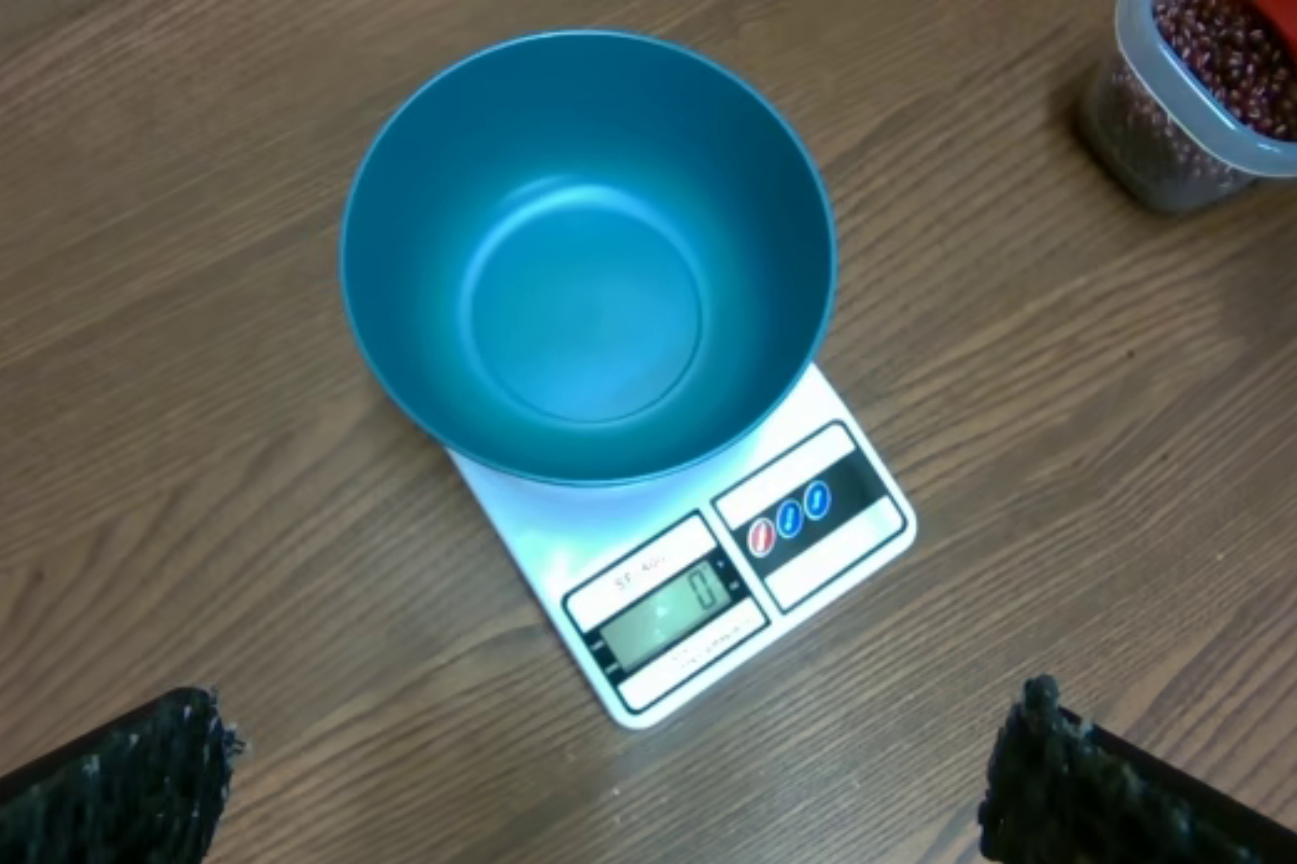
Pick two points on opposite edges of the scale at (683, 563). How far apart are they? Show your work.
Real size ≈ 15.2 cm
Edges: (540, 599), (846, 408)
Apparent size = √((846 − 540)² + (599 − 408)²) = 361 px
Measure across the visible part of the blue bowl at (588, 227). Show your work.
Real size ≈ 16.7 cm
Edges: (342, 257), (835, 257)
Apparent size = 835 − 342 = 493 px
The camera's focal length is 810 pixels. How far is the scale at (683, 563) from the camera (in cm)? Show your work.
Depth = focal length × real size / apparent size = 810 × 15.2 / 361 = 34.1 cm
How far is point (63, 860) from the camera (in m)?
0.069
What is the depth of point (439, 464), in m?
0.355
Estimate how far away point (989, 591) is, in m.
0.353
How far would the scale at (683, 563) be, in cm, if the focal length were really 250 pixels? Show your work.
Depth = focal length × real size / apparent size = 250 × 15.2 / 361 = 10.5 cm
